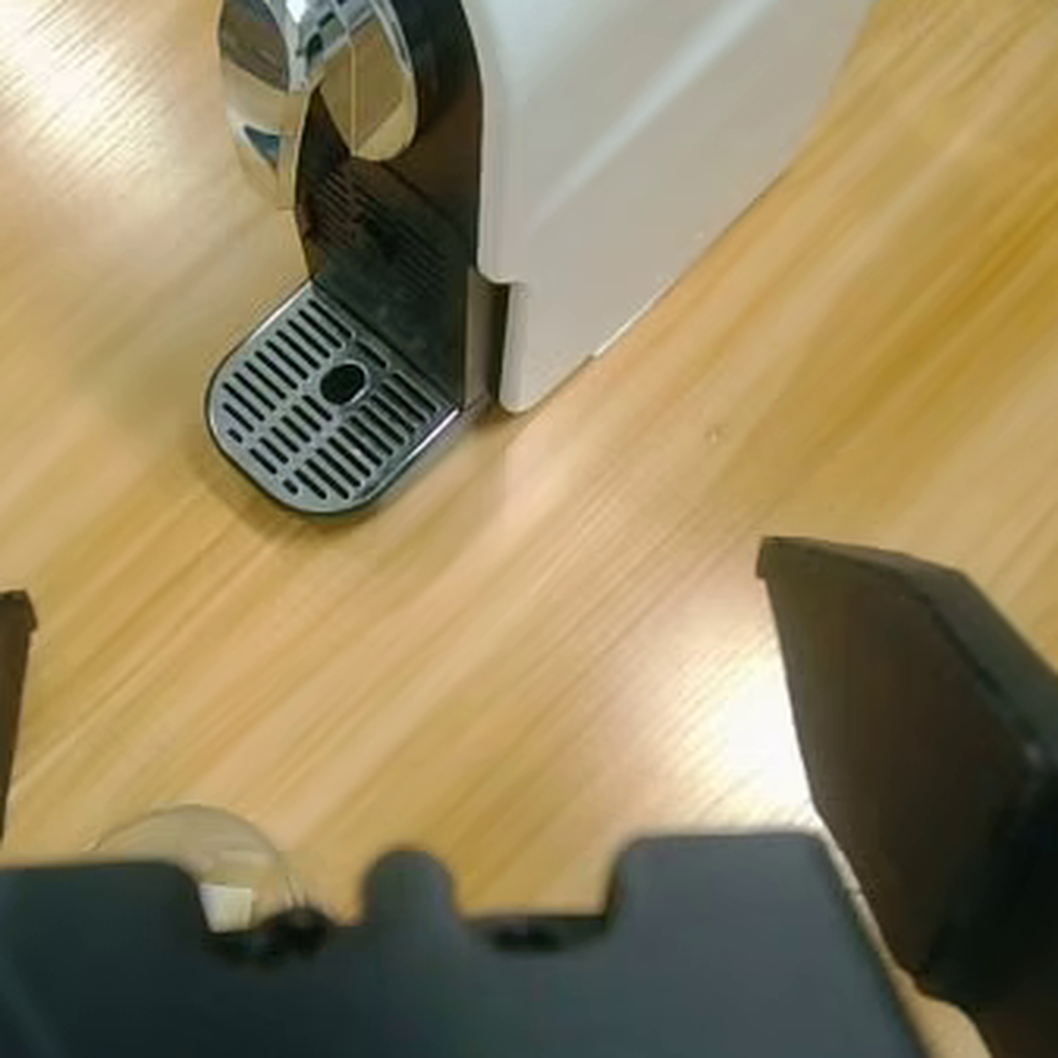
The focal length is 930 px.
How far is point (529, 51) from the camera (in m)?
0.20
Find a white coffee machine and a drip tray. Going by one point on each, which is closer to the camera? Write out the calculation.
White coffee machine: pixel (569, 51), depth: about 21.1 cm
Drip tray: pixel (324, 412), depth: about 35.6 cm
Compare the depths: 21.1 < 35.6
Closer to the camera: white coffee machine
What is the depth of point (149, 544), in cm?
37.4
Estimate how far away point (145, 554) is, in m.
0.37
